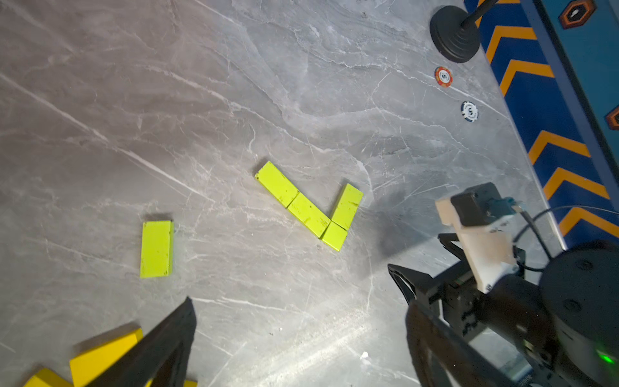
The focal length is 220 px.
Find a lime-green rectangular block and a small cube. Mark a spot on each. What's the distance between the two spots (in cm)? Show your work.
Lime-green rectangular block: pixel (304, 210), depth ~ 30.3 cm
Small cube: pixel (334, 237), depth ~ 30.8 cm
Gap in the image plane ~ 5.6 cm
Depth gap = 30.8 - 30.3 = 0.5 cm
Total distance = sqrt(gap in the image plane**2 + depth gap**2) = sqrt(5.6**2 + 0.5**2) = 5.6 cm
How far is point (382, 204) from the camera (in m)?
0.351
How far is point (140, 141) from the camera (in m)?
0.282
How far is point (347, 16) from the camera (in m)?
0.398
